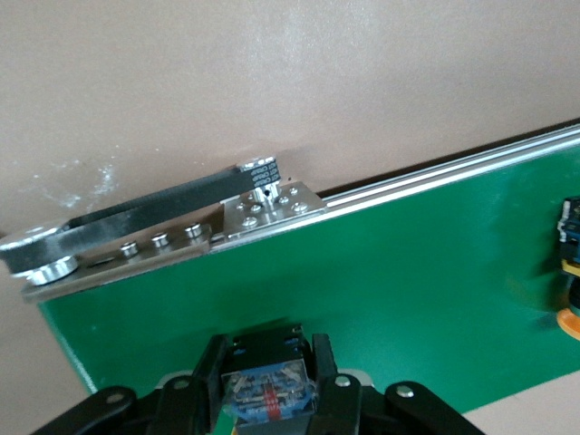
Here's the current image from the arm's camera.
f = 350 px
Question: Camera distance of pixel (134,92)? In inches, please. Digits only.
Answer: 7.4

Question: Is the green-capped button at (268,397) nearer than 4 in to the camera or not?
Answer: No.

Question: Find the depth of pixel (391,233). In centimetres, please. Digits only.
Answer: 16.8

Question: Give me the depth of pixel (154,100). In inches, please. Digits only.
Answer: 7.6

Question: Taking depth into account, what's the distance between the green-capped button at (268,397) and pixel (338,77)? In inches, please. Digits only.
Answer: 6.8

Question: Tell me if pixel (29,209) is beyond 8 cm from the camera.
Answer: Yes.

